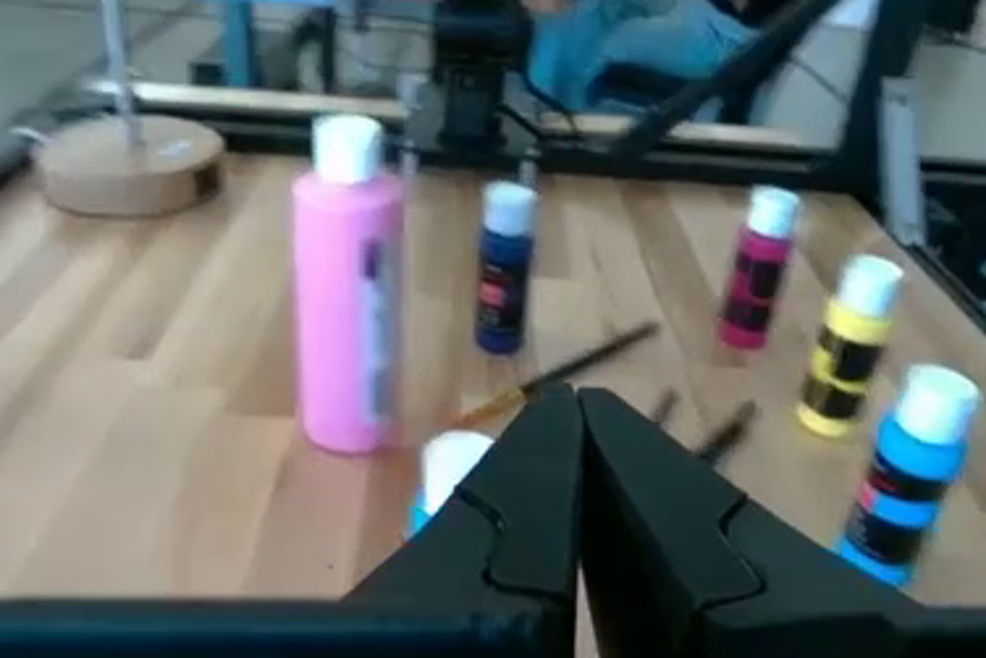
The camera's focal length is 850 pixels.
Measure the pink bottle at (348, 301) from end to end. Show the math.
Actual span: about 16.3 cm
Opposite edges: (348, 116), (348, 452)
Apparent span = 452 - 116 = 336 px
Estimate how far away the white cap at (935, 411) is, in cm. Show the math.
Actual span: about 3.1 cm
Opposite edges: (926, 440), (949, 370)
Apparent span = sqrt((949 - 926)^2 + (440 - 370)^2) = 74 px
Depth = focal length * actual span / apparent span = 850 * 3.1 / 74 = 35.6 cm
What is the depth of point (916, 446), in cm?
33.8
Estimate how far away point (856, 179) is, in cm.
78.1
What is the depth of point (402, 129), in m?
0.805
